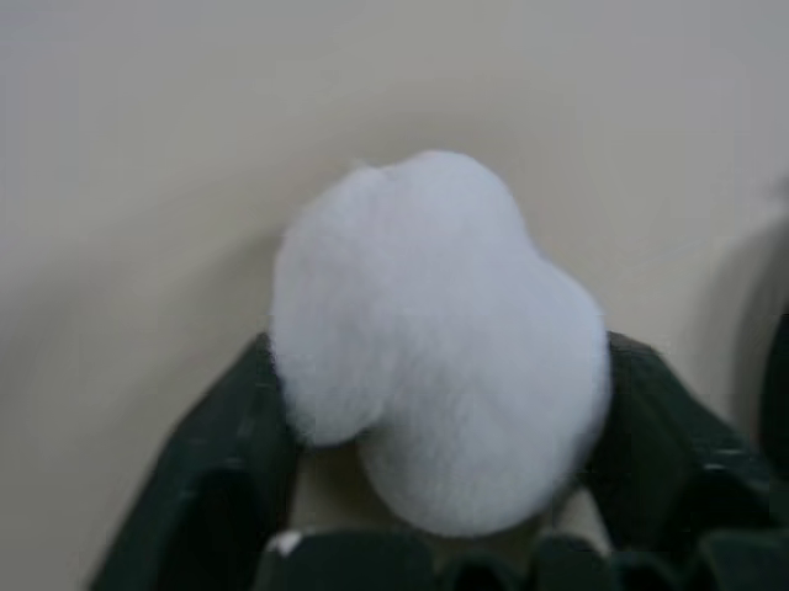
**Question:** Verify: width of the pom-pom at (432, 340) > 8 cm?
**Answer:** No

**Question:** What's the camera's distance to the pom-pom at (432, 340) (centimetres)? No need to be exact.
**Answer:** Maybe 7 cm.

